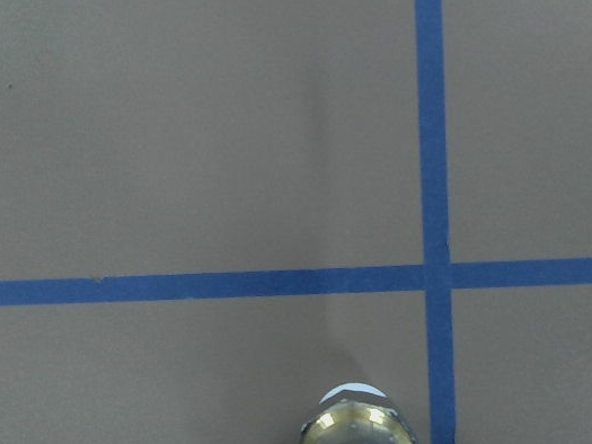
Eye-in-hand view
[request] Are the camera and the point at <328, 246> separated by more than 40 cm? Reply YES or NO.
[reply] NO
[request] Could you estimate how far the point at <420, 143> is from the camera (cm)? A rough figure will do. Number only.
[reply] 20
[request] distance from the point at <143, 37> to the point at <449, 265> (cm)? A rough figure will do. Number only.
[reply] 15
[request] the depth at the point at <513, 90> (cm)? A rough figure will do. Number only.
[reply] 20
[request] I want to know how far the point at <439, 392> is from the camera. Use cm. A rough figure will do. Number only.
[reply] 20
